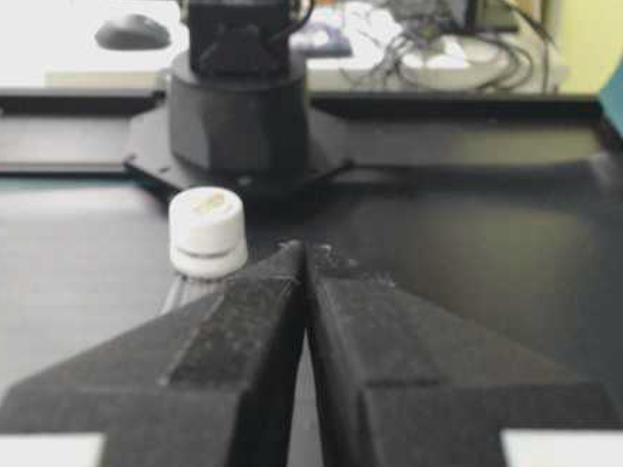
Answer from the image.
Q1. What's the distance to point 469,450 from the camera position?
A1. 7.9 cm

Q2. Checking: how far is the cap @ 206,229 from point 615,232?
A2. 42.3 cm

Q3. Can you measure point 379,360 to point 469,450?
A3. 2.0 cm

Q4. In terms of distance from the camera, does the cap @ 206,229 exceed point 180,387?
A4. yes

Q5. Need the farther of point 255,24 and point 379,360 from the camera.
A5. point 255,24

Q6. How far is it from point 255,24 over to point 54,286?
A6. 23.1 cm

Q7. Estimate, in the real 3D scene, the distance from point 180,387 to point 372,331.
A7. 2.6 cm

